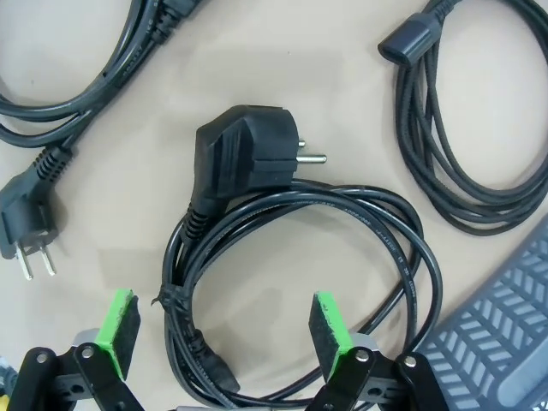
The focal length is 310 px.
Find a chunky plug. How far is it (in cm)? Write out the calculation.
Position in the image: (247, 158)
Edge pixels: (194, 178), (296, 129)
Apparent size = sqrt((296 - 194)^2 + (178 - 129)^2) = 113 px
Actual size ≈ 4.6 cm
Distance = focal length * actual size / apparent size = 310 * 4.6 / 113 = 12.6 cm
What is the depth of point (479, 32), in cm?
13.8
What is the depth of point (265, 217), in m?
0.145
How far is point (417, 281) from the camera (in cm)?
18.2
